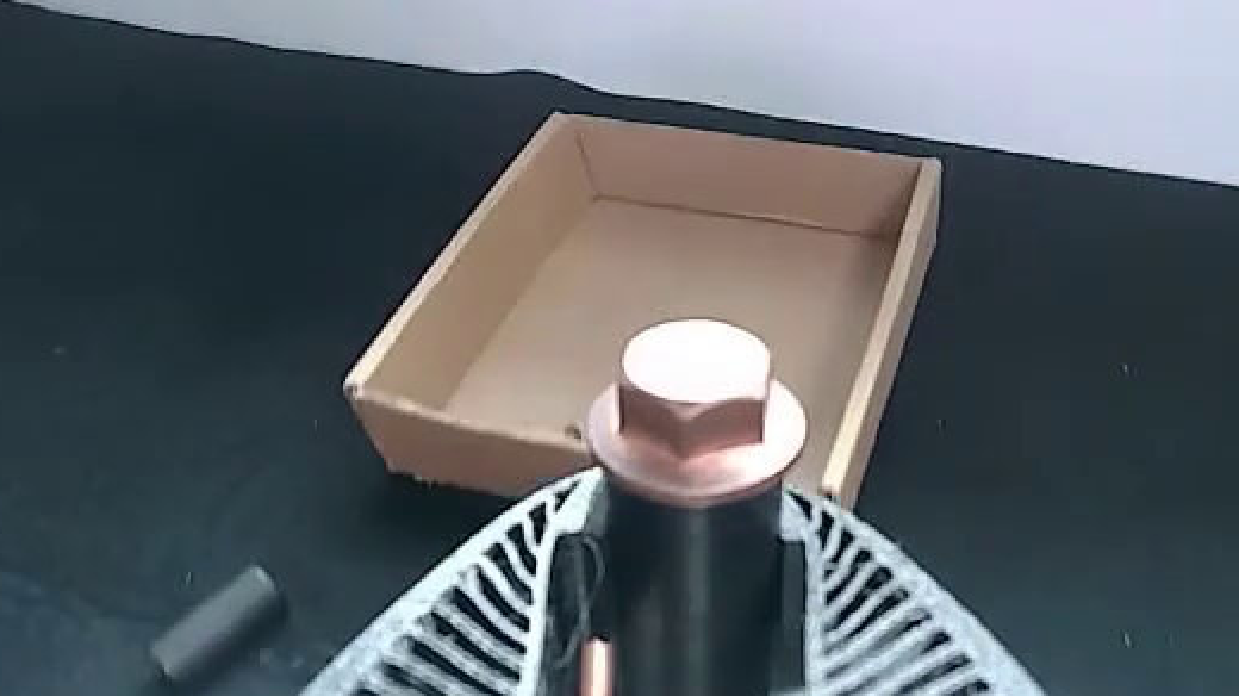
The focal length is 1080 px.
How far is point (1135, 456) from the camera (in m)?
0.353
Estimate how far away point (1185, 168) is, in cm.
45.0
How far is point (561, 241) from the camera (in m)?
0.449
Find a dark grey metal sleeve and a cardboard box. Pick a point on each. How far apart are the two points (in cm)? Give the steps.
Dark grey metal sleeve: at (232, 616), depth: about 31.8 cm
Cardboard box: at (618, 225), depth: about 45.6 cm
Gap across the image: about 16.2 cm
Depth gap = 45.6 - 31.8 = 13.8 cm
Total distance = sqrt(gap across the image^2 + depth gap^2) = sqrt(16.2^2 + 13.8^2) = 21.3 cm
